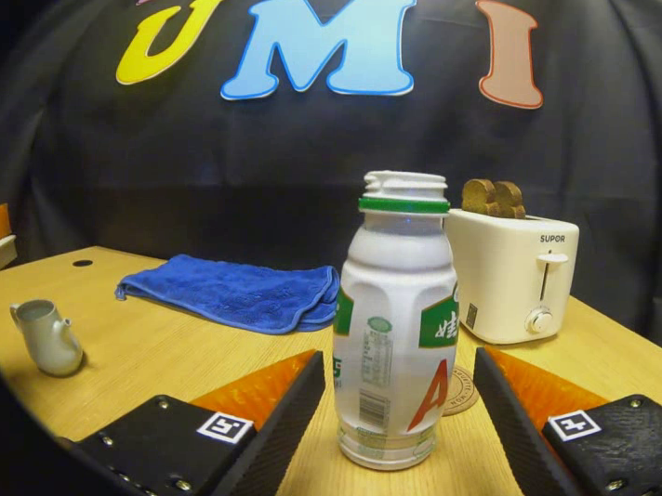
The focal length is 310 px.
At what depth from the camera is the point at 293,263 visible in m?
0.544

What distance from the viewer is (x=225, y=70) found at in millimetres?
463

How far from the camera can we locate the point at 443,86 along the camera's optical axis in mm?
426

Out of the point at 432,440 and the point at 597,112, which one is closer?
the point at 432,440

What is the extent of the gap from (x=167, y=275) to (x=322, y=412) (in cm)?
36.9

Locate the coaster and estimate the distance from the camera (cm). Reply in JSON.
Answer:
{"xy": [463, 388], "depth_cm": 22.8}

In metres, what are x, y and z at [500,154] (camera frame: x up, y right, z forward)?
(0.191, 0.299, 0.447)

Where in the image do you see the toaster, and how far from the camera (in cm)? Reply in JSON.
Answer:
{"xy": [515, 275], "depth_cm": 26.4}

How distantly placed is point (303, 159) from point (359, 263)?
0.413m

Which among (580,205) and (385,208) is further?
(580,205)

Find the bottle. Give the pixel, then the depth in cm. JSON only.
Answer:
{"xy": [394, 323], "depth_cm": 11.0}

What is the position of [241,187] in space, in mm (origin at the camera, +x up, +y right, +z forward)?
(120, -167, 517)

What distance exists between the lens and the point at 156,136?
519 millimetres

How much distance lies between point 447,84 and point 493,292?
41.4cm

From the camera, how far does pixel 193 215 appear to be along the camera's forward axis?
1.807 feet

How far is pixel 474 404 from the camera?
0.675 ft

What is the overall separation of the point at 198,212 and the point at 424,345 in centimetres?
54.3

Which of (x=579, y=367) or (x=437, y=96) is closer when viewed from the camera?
(x=579, y=367)

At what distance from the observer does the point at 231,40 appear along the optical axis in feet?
1.468

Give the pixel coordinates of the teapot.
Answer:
[47, 337]

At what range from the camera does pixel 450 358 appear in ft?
0.388

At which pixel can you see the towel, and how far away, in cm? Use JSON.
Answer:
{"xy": [233, 295], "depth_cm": 39.7}
